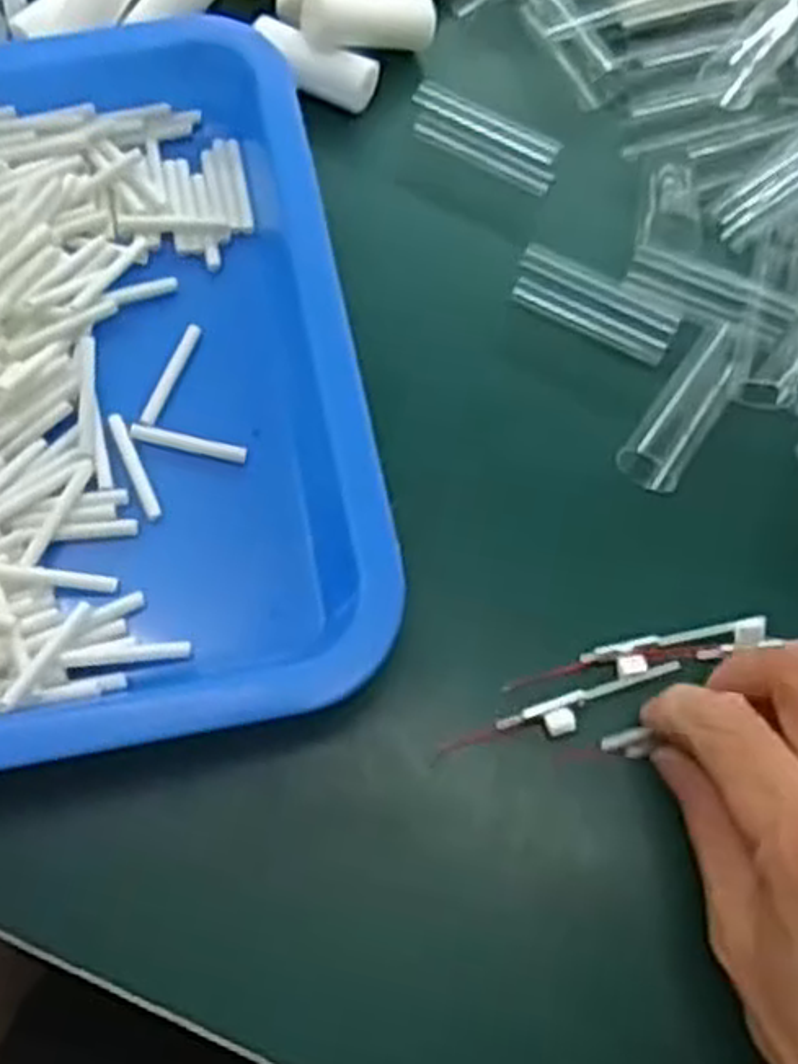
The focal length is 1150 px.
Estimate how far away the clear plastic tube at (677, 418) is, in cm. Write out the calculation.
Edges: (744, 328), (637, 483)
True span ~ 6.3 cm
Span in pixels = sqrt((744 - 637)**2 + (483 - 328)**2) = 188 px
Depth = focal length * true span / span in pixels = 1150 * 6.3 / 188 = 38.5 cm
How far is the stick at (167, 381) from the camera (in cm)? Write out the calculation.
Edges: (197, 325), (145, 424)
True span ~ 3.9 cm
Span in pixels = sqrt((197 - 145)**2 + (424 - 325)**2) = 112 px
Depth = focal length * true span / span in pixels = 1150 * 3.9 / 112 = 40.0 cm
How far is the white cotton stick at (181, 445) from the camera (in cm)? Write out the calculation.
Edges: (129, 430), (246, 458)
True span ~ 4.1 cm
Span in pixels = sqrt((246 - 129)**2 + (458 - 430)**2) = 120 px
Depth = focal length * true span / span in pixels = 1150 * 4.1 / 120 = 39.3 cm
